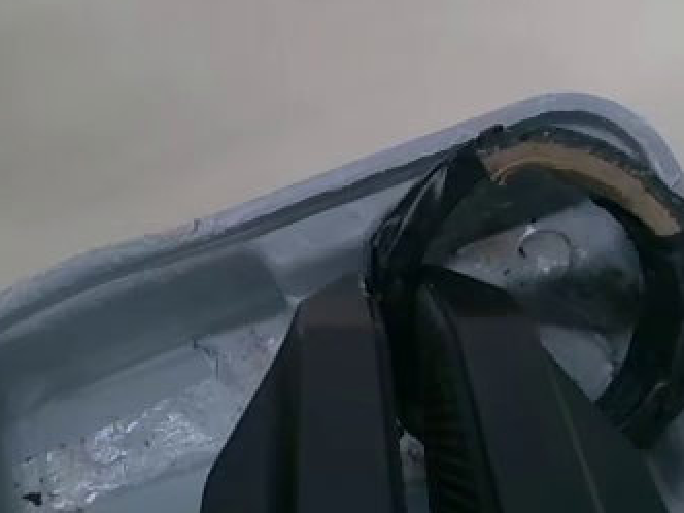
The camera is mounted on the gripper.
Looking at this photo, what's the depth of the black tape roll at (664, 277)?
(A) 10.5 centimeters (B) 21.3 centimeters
(A) 10.5 centimeters
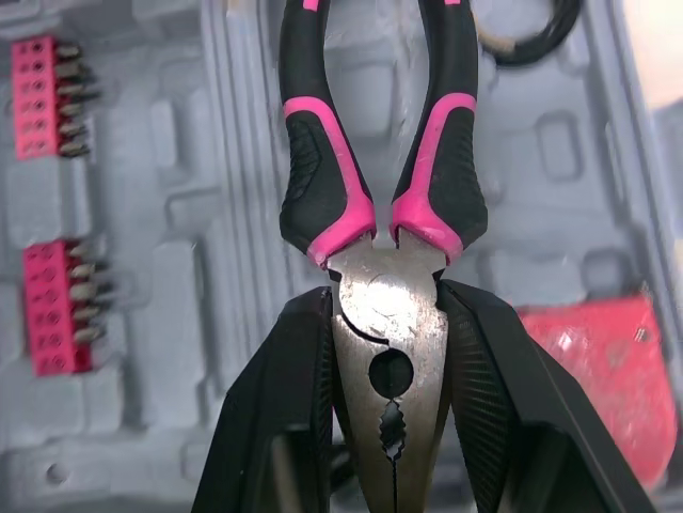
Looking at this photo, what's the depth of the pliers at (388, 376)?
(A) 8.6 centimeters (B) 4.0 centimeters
(A) 8.6 centimeters
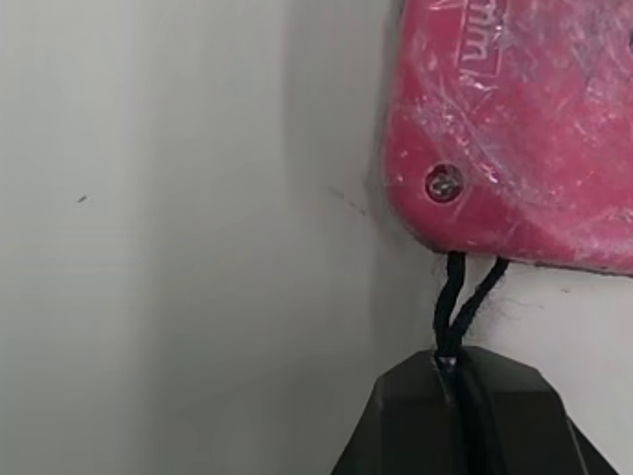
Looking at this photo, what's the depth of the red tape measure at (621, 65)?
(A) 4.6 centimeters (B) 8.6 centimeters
(B) 8.6 centimeters
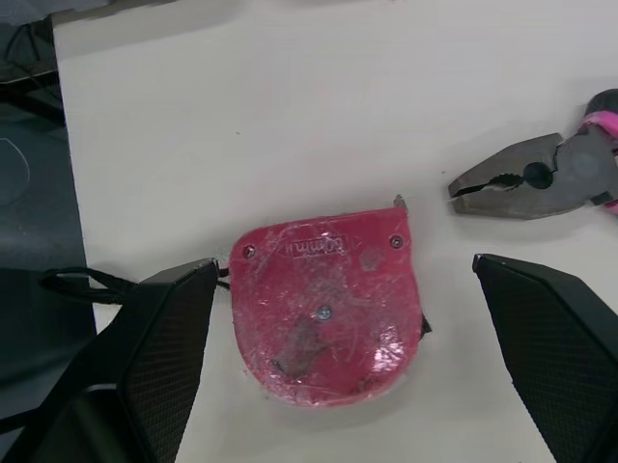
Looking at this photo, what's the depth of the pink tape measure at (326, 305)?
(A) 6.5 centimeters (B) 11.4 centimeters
(B) 11.4 centimeters
